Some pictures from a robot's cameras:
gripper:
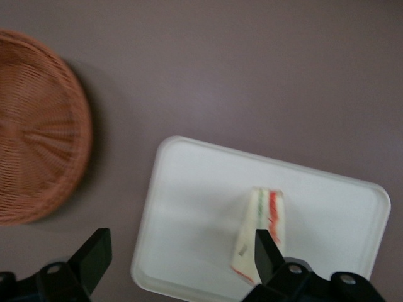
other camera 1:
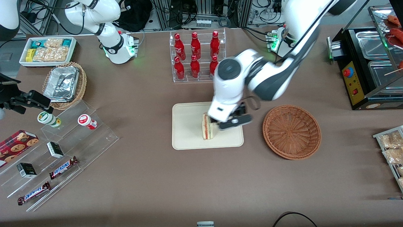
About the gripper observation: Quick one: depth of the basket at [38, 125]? Measured from the camera, the basket at [38, 125] is 402 mm away.
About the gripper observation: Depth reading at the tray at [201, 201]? Along the camera's viewing axis, the tray at [201, 201] is 405 mm out.
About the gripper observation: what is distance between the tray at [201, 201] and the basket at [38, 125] As the crow flies, the tray at [201, 201] to the basket at [38, 125] is 298 mm.
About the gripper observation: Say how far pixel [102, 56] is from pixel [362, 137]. A straight line from pixel [102, 56] to pixel [362, 137] would be 443 mm long.
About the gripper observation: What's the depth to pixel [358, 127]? The depth of pixel [358, 127] is 389 mm.
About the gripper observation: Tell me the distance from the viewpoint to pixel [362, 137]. Along the camera's viewing axis, pixel [362, 137] is 389 mm out.
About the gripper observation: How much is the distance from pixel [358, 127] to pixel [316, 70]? A straight line from pixel [358, 127] to pixel [316, 70] would be 113 mm long.
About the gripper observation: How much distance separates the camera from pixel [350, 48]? From where the picture was taken, pixel [350, 48] is about 384 mm away.
